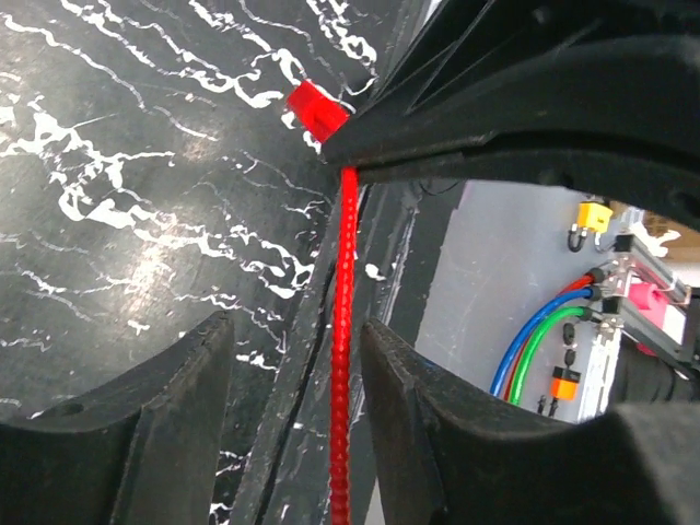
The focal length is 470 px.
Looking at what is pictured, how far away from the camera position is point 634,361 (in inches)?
37.50

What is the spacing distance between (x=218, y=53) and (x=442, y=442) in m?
0.39

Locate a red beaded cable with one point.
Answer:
[346, 328]

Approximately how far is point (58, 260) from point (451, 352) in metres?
0.42

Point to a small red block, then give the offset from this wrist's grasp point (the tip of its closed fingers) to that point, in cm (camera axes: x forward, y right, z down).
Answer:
(317,106), offset (7.1, 0.2, -9.1)

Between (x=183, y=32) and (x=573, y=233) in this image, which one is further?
(x=573, y=233)

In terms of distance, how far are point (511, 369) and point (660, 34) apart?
581 mm

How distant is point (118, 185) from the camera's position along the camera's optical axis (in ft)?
1.08

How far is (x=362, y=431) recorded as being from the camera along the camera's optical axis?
1.558 ft

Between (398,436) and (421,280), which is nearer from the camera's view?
(398,436)

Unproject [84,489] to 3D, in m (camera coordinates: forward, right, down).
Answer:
(0.051, -0.031, 0.026)

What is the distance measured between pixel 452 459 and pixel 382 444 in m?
0.05

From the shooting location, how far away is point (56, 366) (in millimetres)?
304

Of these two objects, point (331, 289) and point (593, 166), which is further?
point (331, 289)

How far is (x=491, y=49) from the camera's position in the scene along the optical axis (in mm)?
145

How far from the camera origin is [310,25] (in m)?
0.44

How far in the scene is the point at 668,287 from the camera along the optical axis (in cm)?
90.6

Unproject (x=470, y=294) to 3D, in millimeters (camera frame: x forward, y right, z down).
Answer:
(587, 144, 39)

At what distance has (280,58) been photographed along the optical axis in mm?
418
